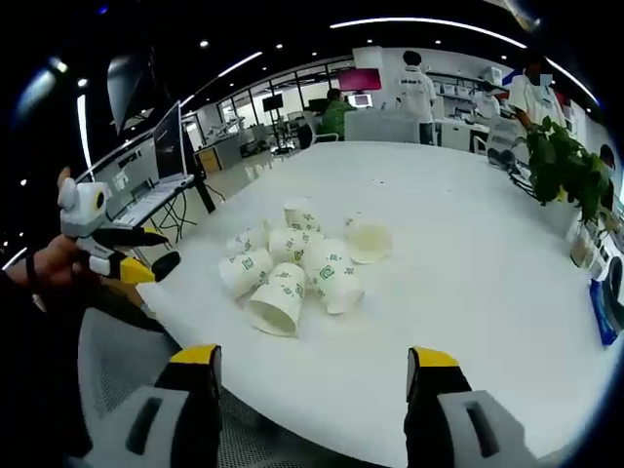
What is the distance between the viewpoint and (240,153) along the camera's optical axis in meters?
4.363

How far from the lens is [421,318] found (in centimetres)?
23.5

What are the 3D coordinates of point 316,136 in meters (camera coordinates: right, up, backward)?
(0.037, 1.240, -2.001)

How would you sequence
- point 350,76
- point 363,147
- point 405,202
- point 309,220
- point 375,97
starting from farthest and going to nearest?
1. point 375,97
2. point 350,76
3. point 363,147
4. point 405,202
5. point 309,220

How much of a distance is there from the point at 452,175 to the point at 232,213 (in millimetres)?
741

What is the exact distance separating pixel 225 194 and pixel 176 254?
2.646 metres

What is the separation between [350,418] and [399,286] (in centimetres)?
19.8

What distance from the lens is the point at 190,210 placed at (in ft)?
8.803

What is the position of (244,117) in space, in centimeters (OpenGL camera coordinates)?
(-170.0, 325.5, -409.2)

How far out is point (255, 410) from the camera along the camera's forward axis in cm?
18.0

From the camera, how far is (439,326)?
0.718 feet

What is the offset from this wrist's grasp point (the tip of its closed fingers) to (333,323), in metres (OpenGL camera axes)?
(0.017, -0.045, -0.134)

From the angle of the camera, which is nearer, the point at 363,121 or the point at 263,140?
the point at 363,121

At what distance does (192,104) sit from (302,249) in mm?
6512

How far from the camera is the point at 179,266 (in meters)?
0.431

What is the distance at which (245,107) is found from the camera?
171.73 inches

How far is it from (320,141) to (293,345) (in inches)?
87.86

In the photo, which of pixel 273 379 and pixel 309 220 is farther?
pixel 309 220

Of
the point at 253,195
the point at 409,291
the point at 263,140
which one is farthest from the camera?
the point at 263,140

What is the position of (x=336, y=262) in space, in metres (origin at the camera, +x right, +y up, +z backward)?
(0.031, -0.018, -0.262)

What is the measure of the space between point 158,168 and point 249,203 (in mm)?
450

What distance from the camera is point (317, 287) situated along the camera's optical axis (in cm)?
25.9

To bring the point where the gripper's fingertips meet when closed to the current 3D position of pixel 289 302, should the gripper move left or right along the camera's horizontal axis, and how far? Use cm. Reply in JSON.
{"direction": "left", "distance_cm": 3.9}

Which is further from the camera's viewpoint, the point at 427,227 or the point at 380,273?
the point at 427,227

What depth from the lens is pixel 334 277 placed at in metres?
0.249

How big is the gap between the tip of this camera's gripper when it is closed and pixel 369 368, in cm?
12.6

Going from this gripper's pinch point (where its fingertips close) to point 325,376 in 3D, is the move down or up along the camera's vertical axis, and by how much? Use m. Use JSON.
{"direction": "down", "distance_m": 0.094}
